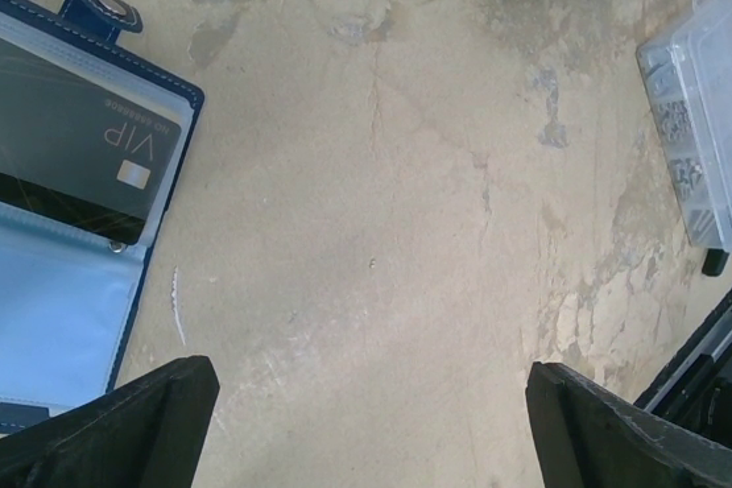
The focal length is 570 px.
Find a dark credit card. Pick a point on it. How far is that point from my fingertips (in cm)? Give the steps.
Where the fingertips would meet: pixel (368, 372), depth ≈ 14.8 cm
Dark credit card: pixel (4, 125), depth ≈ 19.9 cm
Forward = object depth - fingertip depth = 19.9 - 14.8 = 5.1 cm
Right of the fingertips ≈ -13.3 cm
Down from the fingertips ≈ -7.9 cm
Distance = √(forward² + right² + down²) = √(5.1² + (-13.3)² + (-7.9)²) = 16.3 cm
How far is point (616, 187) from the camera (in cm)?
45.7
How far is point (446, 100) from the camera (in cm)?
34.3
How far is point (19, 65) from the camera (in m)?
0.200
